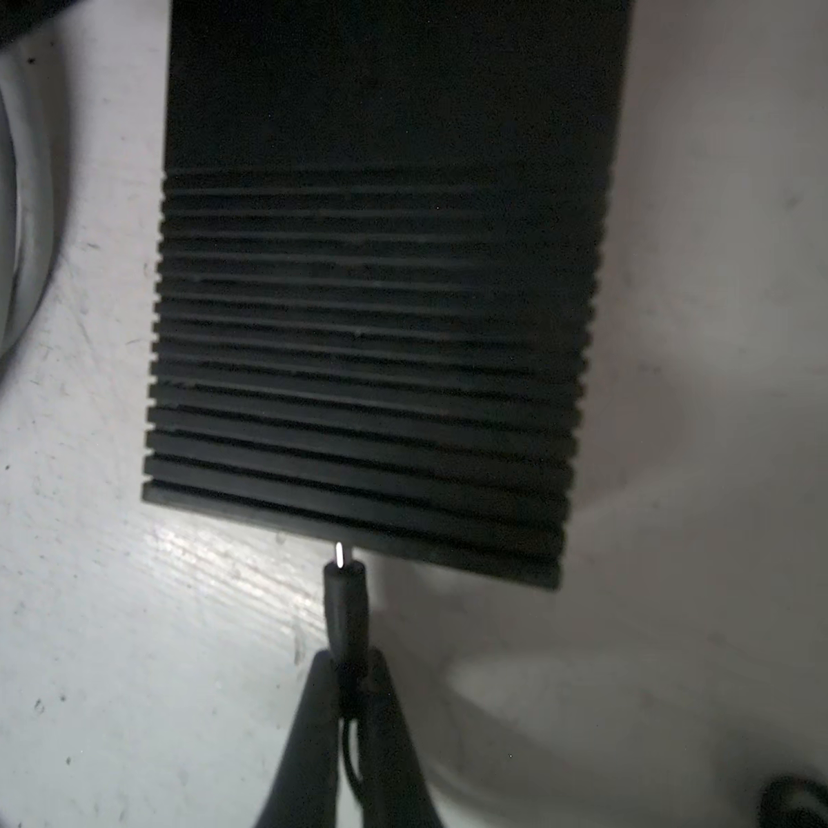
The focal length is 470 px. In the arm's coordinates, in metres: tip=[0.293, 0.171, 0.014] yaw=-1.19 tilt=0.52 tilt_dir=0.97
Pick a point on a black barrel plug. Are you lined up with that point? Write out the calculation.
Black barrel plug: at (345, 595)
Spot straight below the gripper: (350, 661)
Gap right in the picture ≈ 0.005 m
Gap up in the picture ≈ 0.020 m
Picture right, in the arm's axes = (cos(yaw), sin(yaw)) = (cos(-1.19), sin(-1.19)) = (0.372, -0.928)
Picture up, in the arm's axes = (-sin(yaw), cos(yaw)) = (0.928, 0.372)
Move = gap right × picture right + gap up × picture up = 0.005 × (0.372, -0.928) + 0.020 × (0.928, 0.372) = (0.020, 0.003) m
Goal = tip + move = (0.293, 0.171) + (0.020, 0.003) = (0.313, 0.174) m
Length of the move = √(0.020² + 0.003²) = 0.02022 m
Lined up (within 0.02 m)? 0.02022 ≥ 0.02, so no
